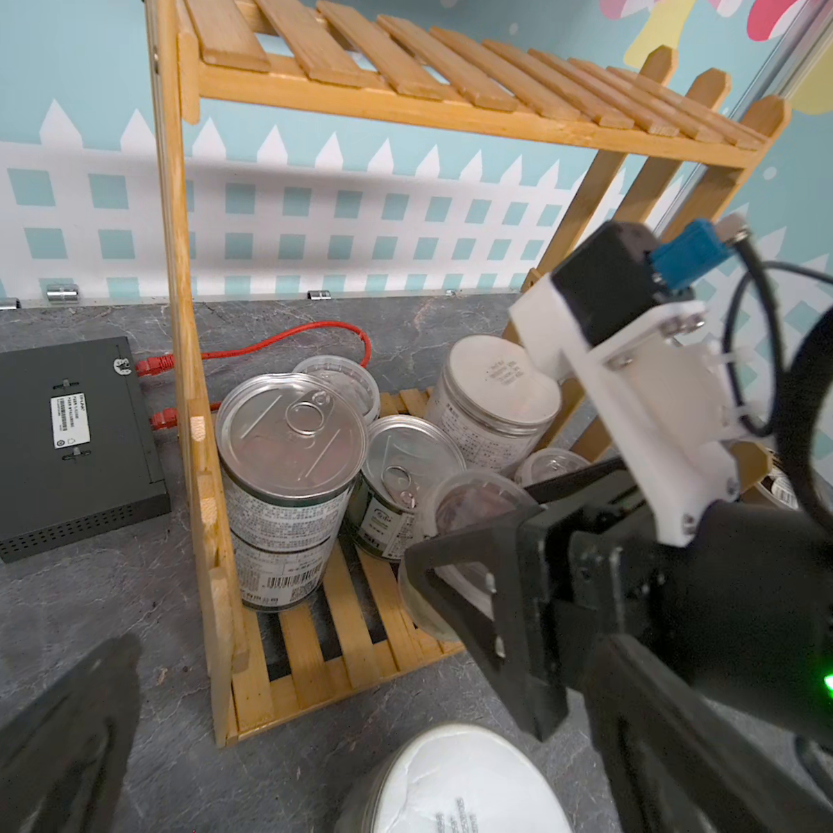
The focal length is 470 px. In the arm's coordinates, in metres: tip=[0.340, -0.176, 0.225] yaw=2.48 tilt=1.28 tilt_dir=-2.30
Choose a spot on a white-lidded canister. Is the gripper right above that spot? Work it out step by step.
White-lidded canister: pixel (459, 782)
Spot straight below the gripper: (275, 819)
Error right in the picture ≈ 0.065 m
Error up in the picture ≈ 0.001 m
Picture right, in the arm's axes = (cos(yaw), sin(yaw)) = (cos(2.48), sin(2.48)) = (-0.789, 0.614)
Picture up, in the arm's axes = (-sin(yaw), cos(yaw)) = (-0.614, -0.789)
Move = error right × picture right + error up × picture up = 0.065 × (-0.789, 0.614) + 0.001 × (-0.614, -0.789) = (-0.052, 0.039) m
New position = tip + move = (0.340, -0.176) + (-0.052, 0.039) = (0.288, -0.137) m
Distance to move = √((-0.052)² + 0.039²) = 0.065 m
Lined up (within 0.02 m)? 0.065 ≥ 0.02, so no
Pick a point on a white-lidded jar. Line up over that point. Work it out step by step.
White-lidded jar: pixel (492, 400)
Spot straight below the gripper: (275, 819)
Error right in the picture ≈ 0.110 m
Error up in the picture ≈ 0.188 m
Picture right, in the arm's axes = (cos(yaw), sin(yaw)) = (cos(2.48), sin(2.48)) = (-0.789, 0.614)
Picture up, in the arm's axes = (-sin(yaw), cos(yaw)) = (-0.614, -0.789)
Move = error right × picture right + error up × picture up = 0.110 × (-0.789, 0.614) + 0.188 × (-0.614, -0.789) = (-0.202, -0.081) m
New position = tip + move = (0.340, -0.176) + (-0.202, -0.081) = (0.138, -0.257) m
Distance to move = √((-0.202)² + (-0.081)²) = 0.218 m
Already lined up (within 0.02 m)? 0.218 ≥ 0.02, so no
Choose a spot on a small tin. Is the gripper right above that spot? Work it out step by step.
Small tin: pixel (414, 455)
Spot straight below the gripper: (275, 819)
Error right in the picture ≈ 0.066 m
Error up in the picture ≈ 0.171 m
Picture right, in the arm's axes = (cos(yaw), sin(yaw)) = (cos(2.48), sin(2.48)) = (-0.789, 0.614)
Picture up, in the arm's axes = (-sin(yaw), cos(yaw)) = (-0.614, -0.789)
Move = error right × picture right + error up × picture up = 0.066 × (-0.789, 0.614) + 0.171 × (-0.614, -0.789) = (-0.157, -0.094) m
New position = tip + move = (0.340, -0.176) + (-0.157, -0.094) = (0.183, -0.270) m
Distance to move = √((-0.157)² + (-0.094)²) = 0.183 m
Lined up (within 0.02 m)? 0.183 ≥ 0.02, so no
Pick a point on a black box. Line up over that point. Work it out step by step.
Black box: pixel (76, 466)
Spot straight below the gripper: (275, 819)
Error right in the picture ≈ -0.157 m
Error up in the picture ≈ 0.166 m
Picture right, in the arm's axes = (cos(yaw), sin(yaw)) = (cos(2.48), sin(2.48)) = (-0.789, 0.614)
Picture up, in the arm's axes = (-sin(yaw), cos(yaw)) = (-0.614, -0.789)
Move = error right × picture right + error up × picture up = -0.157 × (-0.789, 0.614) + 0.166 × (-0.614, -0.789) = (0.022, -0.227) m
New position = tip + move = (0.340, -0.176) + (0.022, -0.227) = (0.362, -0.403) m
Distance to move = √(0.022² + (-0.227)²) = 0.228 m
Already lined up (within 0.02 m)? 0.228 ≥ 0.02, so no
